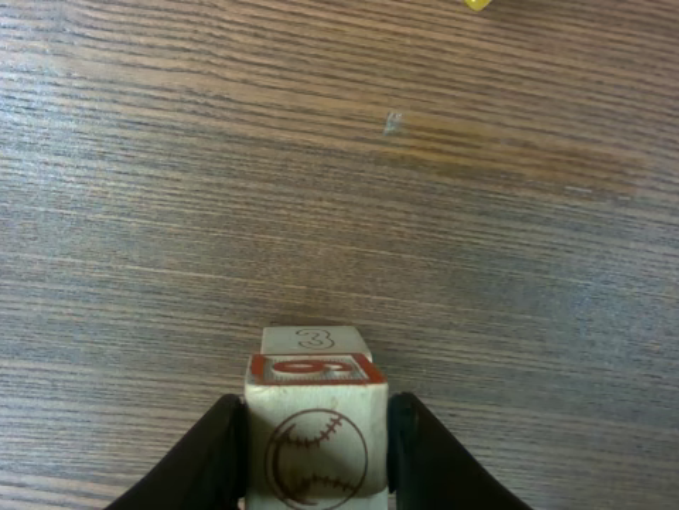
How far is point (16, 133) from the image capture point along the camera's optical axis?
0.440 feet

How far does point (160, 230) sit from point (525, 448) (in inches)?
5.77

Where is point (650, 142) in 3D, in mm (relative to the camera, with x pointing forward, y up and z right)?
(159, 38, 105)

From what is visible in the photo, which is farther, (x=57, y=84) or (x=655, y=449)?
(x=655, y=449)

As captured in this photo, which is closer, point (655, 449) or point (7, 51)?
point (7, 51)

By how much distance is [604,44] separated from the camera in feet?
0.503

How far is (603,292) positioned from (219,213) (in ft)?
0.437

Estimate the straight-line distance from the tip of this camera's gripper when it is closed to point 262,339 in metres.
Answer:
0.047

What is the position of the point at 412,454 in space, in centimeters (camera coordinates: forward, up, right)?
(7.7, -3.3, 1.2)

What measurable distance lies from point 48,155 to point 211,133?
1.96 inches

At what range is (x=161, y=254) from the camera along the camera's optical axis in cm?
14.3

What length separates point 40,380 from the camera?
0.468 ft

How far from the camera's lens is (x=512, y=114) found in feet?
0.498

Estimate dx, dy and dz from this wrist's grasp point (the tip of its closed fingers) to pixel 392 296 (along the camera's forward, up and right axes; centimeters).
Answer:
(5.8, 2.0, 2.2)

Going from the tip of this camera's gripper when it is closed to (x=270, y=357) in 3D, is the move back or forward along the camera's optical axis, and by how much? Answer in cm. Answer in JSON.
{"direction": "forward", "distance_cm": 1.8}

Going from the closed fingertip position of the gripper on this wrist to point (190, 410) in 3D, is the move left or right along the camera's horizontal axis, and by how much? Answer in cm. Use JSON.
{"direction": "left", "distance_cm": 4.4}

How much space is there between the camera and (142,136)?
0.139 meters

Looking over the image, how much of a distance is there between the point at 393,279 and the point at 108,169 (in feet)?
0.318

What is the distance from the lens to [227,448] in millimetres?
79

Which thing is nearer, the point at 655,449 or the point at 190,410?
the point at 190,410

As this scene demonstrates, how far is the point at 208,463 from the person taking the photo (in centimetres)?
6.8

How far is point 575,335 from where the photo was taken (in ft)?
0.534

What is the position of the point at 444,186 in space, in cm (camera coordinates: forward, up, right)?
(15.1, 2.2, 3.4)

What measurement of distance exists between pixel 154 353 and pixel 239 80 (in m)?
0.091

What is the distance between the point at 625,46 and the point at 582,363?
108 mm
